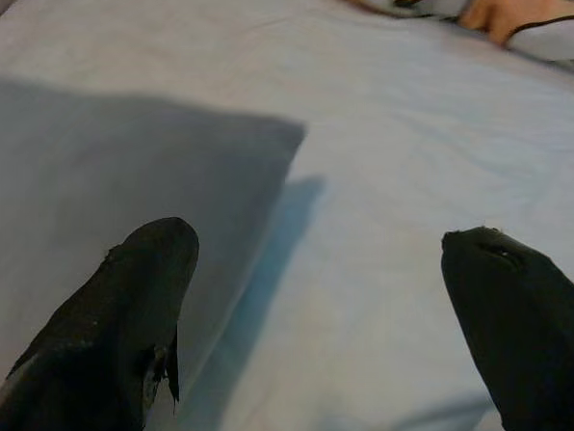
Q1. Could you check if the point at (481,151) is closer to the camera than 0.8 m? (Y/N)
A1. Y

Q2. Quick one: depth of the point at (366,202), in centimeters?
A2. about 36.8 cm

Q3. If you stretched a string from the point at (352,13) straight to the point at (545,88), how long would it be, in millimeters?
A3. about 300 mm

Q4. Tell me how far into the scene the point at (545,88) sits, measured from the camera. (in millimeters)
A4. about 419 mm

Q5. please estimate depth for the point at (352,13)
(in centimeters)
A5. about 59.2 cm

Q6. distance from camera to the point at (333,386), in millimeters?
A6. about 279 mm

